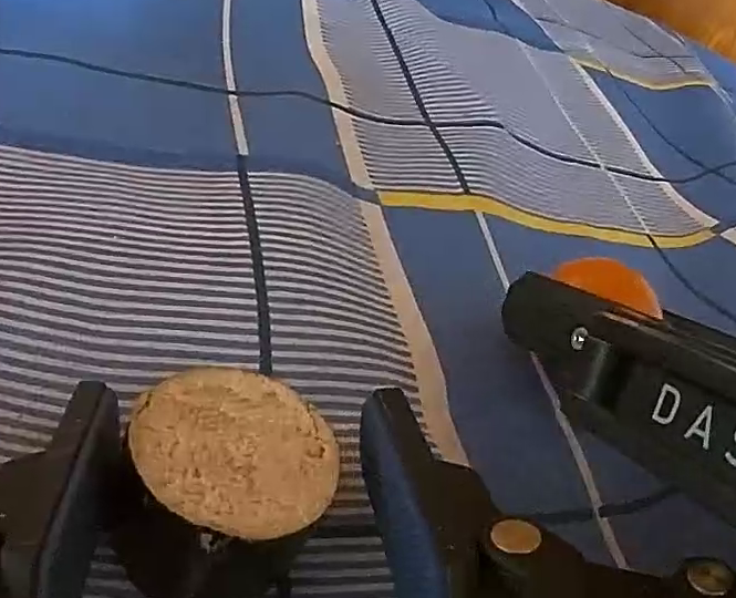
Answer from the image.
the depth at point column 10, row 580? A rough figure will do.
7 cm.
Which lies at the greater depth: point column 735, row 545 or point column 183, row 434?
Point column 735, row 545.
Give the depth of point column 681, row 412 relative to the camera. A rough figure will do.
9 cm.
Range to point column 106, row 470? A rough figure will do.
10 cm.
